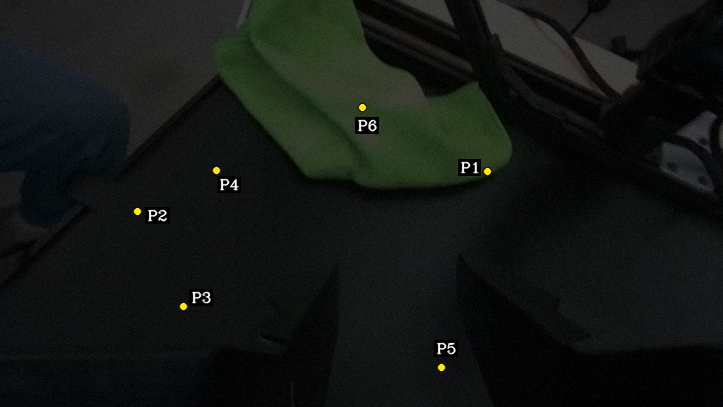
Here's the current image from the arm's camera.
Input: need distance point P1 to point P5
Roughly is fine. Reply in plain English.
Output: The vector from point P1 to point P5 has a length of 7in.
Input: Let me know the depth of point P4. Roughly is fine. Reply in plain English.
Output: Point P4 is at a depth of 11in.
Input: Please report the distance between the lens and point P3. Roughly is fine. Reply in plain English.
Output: From the viewpoint of this photo, point P3 is 9in away.
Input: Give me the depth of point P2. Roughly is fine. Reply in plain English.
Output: The distance from the camera to point P2 is 10in.
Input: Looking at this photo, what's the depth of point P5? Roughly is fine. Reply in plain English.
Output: Point P5 lies at roughly 10in from the camera.
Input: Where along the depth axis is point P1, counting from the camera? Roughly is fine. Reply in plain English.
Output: Relative to the camera, point P1 sits at a depth of 13in.
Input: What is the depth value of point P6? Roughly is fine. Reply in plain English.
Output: The camera is separated from point P6 by 11in.
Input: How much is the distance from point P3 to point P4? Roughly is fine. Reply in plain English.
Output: Taking depth into account, point P3 and point P4 are 4in apart.
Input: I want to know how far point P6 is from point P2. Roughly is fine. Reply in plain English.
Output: From point P6 to point P2 it is 7in.
